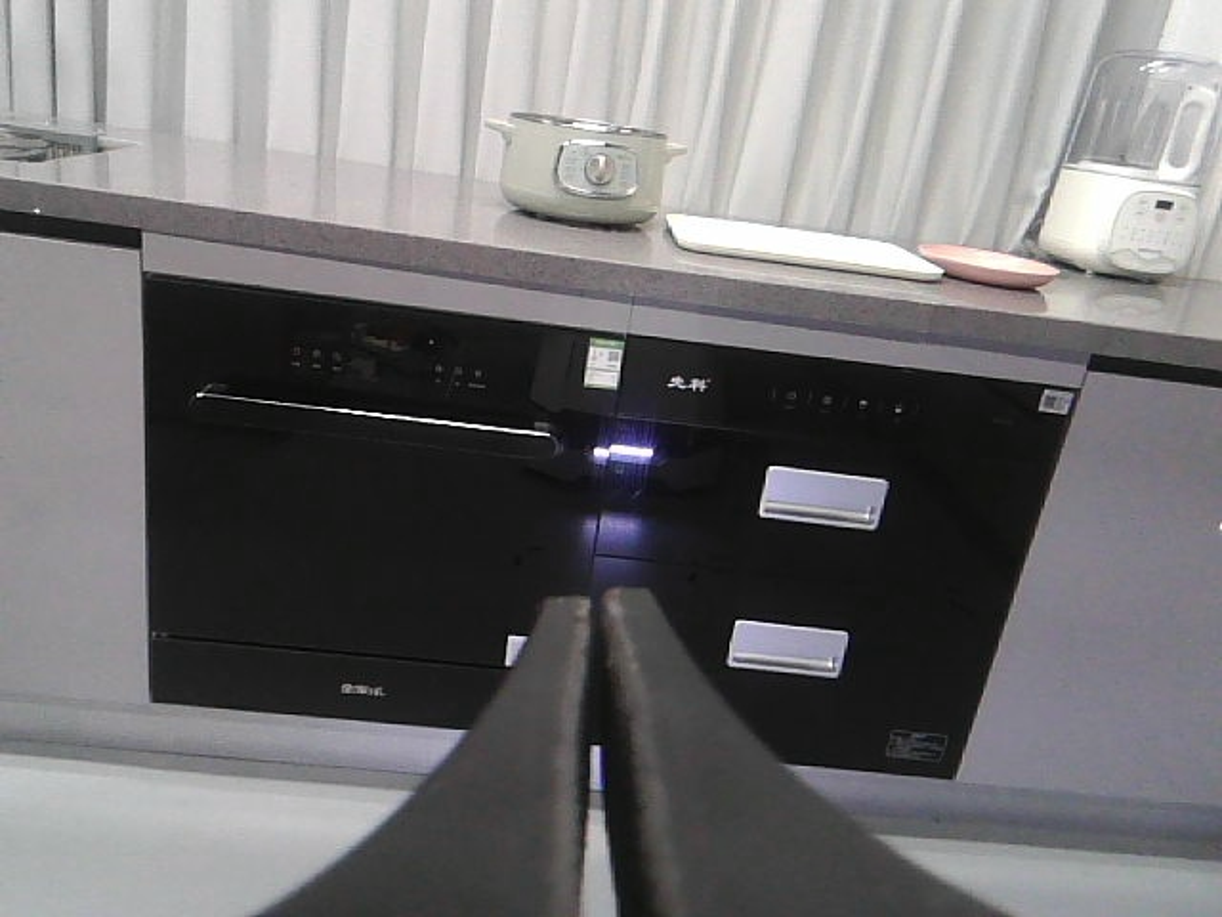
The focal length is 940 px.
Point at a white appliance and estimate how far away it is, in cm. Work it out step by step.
Pixel: (1121, 209)
Endpoints: (1110, 272), (1154, 51)
Apparent span = √((1154 - 1110)² + (272 - 51)²) = 225 px
Real span ≈ 36.2 cm
Depth = focal length × real span / apparent span = 940 × 36.2 / 225 = 151.2 cm
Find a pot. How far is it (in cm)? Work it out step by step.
Pixel: (579, 170)
Endpoints: (502, 160), (661, 180)
Apparent span = √((661 - 502)² + (180 - 160)²) = 160 px
Real span ≈ 23.2 cm
Depth = focal length × real span / apparent span = 940 × 23.2 / 160 = 136.3 cm
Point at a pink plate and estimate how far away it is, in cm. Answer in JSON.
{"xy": [982, 266], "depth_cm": 133.0}
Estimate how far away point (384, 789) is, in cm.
141.1
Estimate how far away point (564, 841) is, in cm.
6.7
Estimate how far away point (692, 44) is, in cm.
166.7
